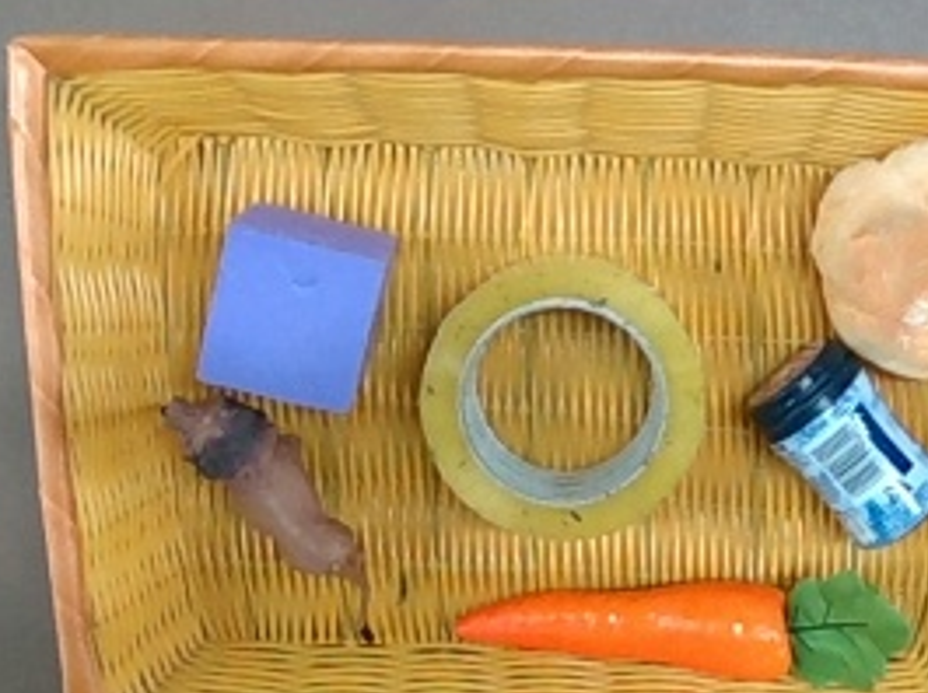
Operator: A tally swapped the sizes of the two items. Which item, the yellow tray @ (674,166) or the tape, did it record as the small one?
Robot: the yellow tray
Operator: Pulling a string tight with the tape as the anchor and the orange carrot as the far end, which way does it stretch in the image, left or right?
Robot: right
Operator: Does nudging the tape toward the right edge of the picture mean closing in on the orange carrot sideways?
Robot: yes
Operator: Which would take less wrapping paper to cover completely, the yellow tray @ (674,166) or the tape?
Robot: the tape
